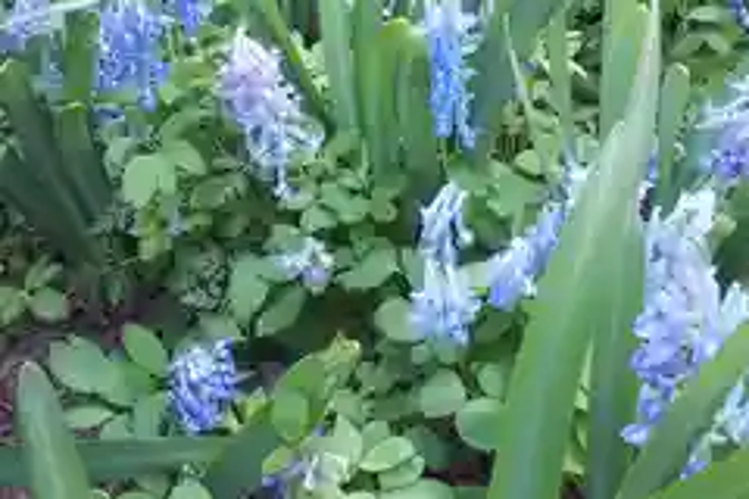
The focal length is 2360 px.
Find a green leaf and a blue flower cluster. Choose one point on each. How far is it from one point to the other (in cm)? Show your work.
Green leaf: at (566, 341), depth: about 79.9 cm
Blue flower cluster: at (678, 310), depth: about 77.1 cm
Gap across the image: about 3.7 cm
Depth gap = 79.9 - 77.1 = 2.8 cm
Total distance = sqrt(gap across the image^2 + depth gap^2) = sqrt(3.7^2 + 2.8^2) = 4.6 cm
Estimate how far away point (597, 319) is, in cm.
82.0
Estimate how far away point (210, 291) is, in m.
1.00
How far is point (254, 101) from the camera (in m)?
0.94
